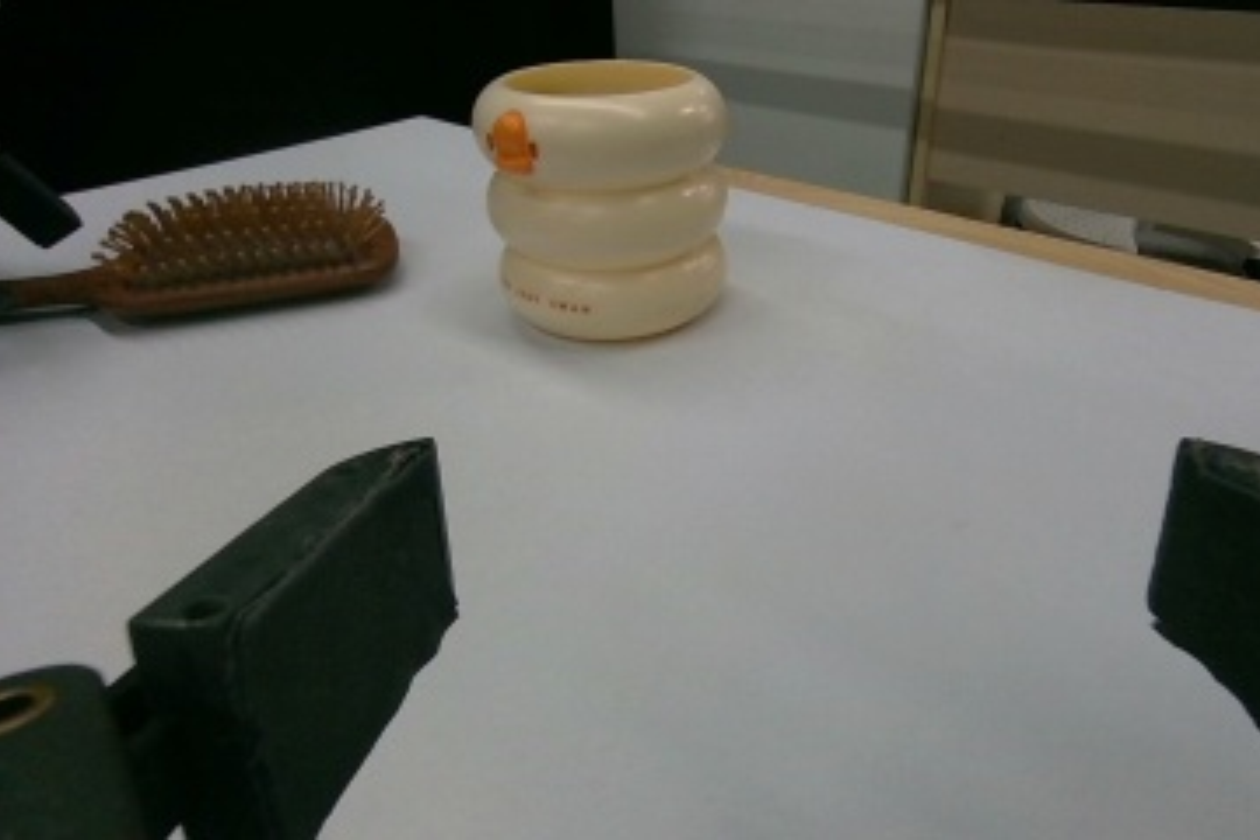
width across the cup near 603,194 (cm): 9.8
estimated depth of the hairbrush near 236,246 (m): 0.355
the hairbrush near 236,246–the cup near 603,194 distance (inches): 7.7
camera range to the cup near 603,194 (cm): 29.1
